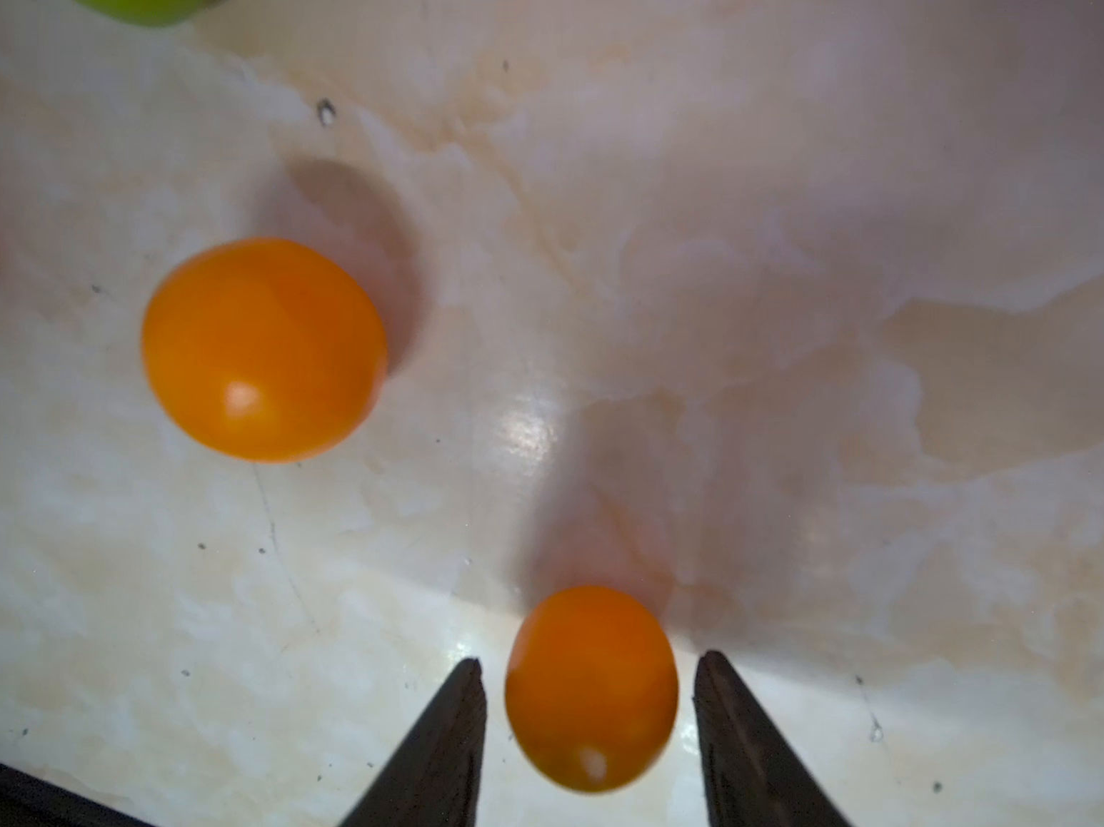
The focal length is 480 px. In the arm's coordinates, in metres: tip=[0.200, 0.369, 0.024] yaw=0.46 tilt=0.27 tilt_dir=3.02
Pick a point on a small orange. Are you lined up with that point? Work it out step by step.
Small orange: pixel (591, 689)
Where the gripper would land: (587, 683)
Error right in the picture ≈ 0.003 m
Error up in the picture ≈ 0.010 m
Picture right, in the arm's axes = (cos(yaw), sin(yaw)) = (cos(0.46), sin(0.46)) = (0.896, 0.444)
Picture up, in the arm's axes = (-sin(yaw), cos(yaw)) = (-0.444, 0.896)
Move = error right × picture right + error up × picture up = 0.003 × (0.896, 0.444) + 0.010 × (-0.444, 0.896) = (-0.002, 0.010) m
New position = tip + move = (0.200, 0.369) + (-0.002, 0.010) = (0.198, 0.379) m
Length of the move = √((-0.002)² + 0.010²) = 0.010 m
Lined up (within 0.02 m)? 0.010 < 0.02, so yes
